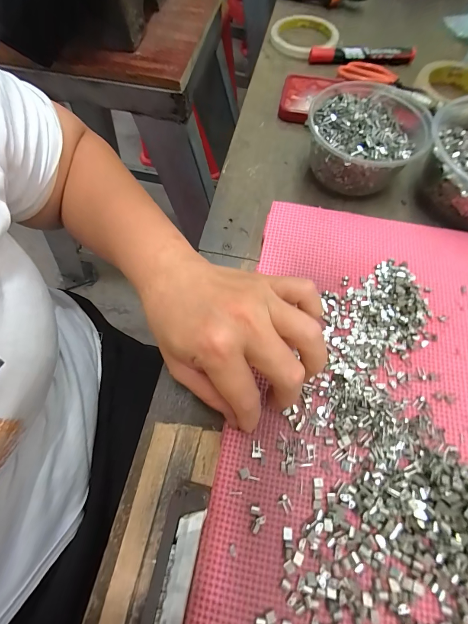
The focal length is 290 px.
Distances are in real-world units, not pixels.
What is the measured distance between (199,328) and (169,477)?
0.400ft

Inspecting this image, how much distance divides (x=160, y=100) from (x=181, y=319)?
18.85 inches

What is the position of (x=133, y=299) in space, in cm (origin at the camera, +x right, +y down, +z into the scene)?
(-37.0, -4.5, 105.9)

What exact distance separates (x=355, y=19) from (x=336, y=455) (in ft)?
2.133

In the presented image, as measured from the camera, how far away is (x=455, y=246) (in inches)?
10.57

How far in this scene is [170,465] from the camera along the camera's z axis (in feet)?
0.686

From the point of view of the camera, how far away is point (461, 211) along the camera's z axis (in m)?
0.270

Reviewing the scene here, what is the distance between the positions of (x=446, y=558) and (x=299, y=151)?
37.4 centimetres

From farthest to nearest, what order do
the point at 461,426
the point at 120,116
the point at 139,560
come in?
the point at 120,116 → the point at 461,426 → the point at 139,560

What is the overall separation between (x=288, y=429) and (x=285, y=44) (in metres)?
0.519

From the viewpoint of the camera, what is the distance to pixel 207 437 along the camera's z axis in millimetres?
217

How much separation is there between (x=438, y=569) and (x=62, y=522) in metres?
0.291

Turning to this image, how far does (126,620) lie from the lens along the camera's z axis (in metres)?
0.175

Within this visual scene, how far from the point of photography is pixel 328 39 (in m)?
0.424

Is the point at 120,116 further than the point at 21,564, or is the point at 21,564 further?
the point at 120,116

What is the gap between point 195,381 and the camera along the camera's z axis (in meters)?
0.189

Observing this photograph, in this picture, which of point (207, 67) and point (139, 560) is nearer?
point (139, 560)

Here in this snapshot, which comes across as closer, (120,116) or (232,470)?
(232,470)

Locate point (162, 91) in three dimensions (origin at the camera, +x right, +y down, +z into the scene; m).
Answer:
(-0.115, -0.355, 0.463)

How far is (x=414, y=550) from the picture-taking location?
17.7 cm

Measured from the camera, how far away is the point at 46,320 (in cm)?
21.6

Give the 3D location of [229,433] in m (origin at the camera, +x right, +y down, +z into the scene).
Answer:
(-0.004, 0.087, 0.206)

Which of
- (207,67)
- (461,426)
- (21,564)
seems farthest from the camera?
(207,67)
